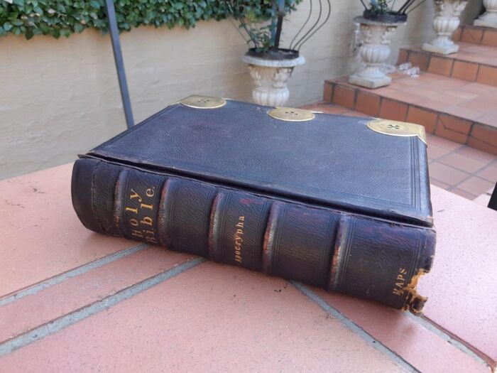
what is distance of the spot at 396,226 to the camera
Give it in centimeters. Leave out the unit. 45.2
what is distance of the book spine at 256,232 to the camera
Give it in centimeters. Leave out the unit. 48.7
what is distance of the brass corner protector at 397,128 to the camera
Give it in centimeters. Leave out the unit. 61.1
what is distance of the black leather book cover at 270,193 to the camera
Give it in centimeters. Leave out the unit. 48.8
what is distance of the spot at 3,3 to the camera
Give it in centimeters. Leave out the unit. 87.8
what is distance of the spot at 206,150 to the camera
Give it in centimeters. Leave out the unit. 55.0
